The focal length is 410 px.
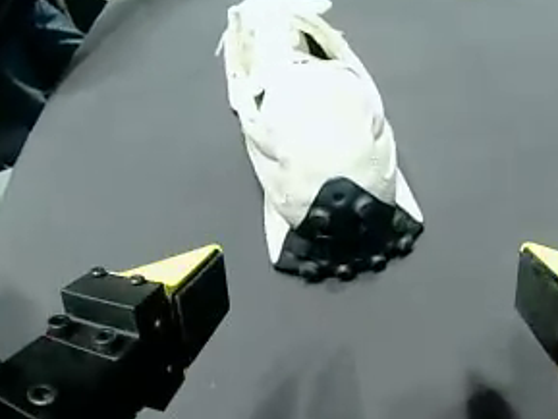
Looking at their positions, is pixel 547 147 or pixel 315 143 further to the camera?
pixel 547 147

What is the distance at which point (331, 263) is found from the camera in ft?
0.729

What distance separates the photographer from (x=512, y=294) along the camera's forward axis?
0.627 ft

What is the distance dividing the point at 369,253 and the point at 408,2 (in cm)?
33.7

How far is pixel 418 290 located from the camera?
213 mm

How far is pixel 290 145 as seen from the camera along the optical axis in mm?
174

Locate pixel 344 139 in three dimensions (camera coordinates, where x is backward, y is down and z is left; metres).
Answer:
(-0.171, -0.030, -0.028)

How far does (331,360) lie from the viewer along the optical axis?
0.673ft

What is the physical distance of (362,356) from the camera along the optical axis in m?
0.201

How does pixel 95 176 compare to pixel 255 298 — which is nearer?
pixel 255 298

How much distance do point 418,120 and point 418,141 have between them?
0.075 ft

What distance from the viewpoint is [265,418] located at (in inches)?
7.68

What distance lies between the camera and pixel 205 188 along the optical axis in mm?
309

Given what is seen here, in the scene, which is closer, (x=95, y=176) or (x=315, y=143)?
(x=315, y=143)

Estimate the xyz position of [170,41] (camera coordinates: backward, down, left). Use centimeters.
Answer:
(-50.6, -21.4, 15.3)

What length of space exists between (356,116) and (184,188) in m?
0.183

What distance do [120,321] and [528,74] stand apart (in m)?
0.343

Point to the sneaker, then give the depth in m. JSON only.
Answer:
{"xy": [304, 114], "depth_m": 0.166}
